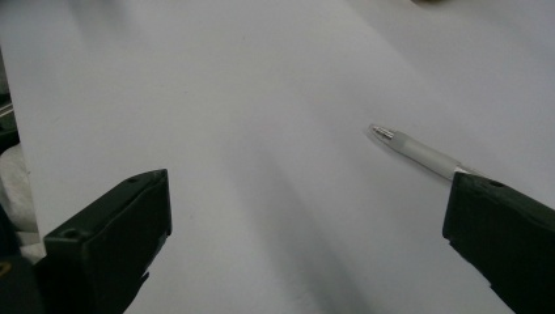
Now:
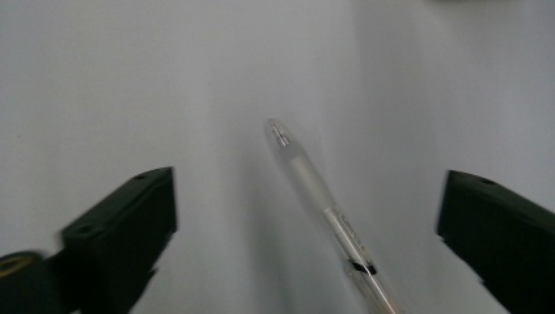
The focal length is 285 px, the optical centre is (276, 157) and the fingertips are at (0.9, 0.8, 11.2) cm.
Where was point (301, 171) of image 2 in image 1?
[415, 149]
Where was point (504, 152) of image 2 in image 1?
out of view
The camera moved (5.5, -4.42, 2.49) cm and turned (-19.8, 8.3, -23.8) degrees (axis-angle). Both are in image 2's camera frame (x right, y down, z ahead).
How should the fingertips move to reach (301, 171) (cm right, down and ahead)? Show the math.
Same point in image 1: (415, 149)
Lens distortion: small
Without the rotation = (415, 149) rotated by (19.8, -8.3, 23.8) degrees = (383, 101)
Shift in x = 383 - 301 = 82 px
Pixels from centre = 383 - 276 = 107 px
Depth = (focal length · move right - pixels from centre · move ahead) / shift = (285 · 5.5 - 107 · 2.49) / 82 = (1567.5 - 266.43) / 82 = 1301.07 / 82 = 15.9 cm
Right of the camera = (x - centre x) · depth / focal length = (301 - 276) · 15.9 / 285 = 1.4 cm
Down from the camera = (y - centre y) · depth / focal length = (171 - 157) · 15.9 / 285 = 0.8 cm
Offset = (right, down, depth) - fingertips = (1.4, 0.8, 15.9) - (0.9, 0.8, 11.2) = (0.5, 0.0, 4.7) cm
Between the fingers? no
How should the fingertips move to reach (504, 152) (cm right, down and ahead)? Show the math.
Same point in image 1: out of view, so can't triangulate
Depth ≈ 16.1 cm
Right of the camera = (x - centre x) · depth / focal length = (504 - 276) · 16.1 / 285 = 12.9 cm
Down from the camera = (y - centre y) · depth / focal length = (152 - 157) · 16.1 / 285 = -0.3 cm
Offset = (right, down, depth) - fingertips = (12.9, -0.3, 16.1) - (0.9, 0.8, 11.2) = (12.0, -1.1, 4.9) cm
Between the fingers? no
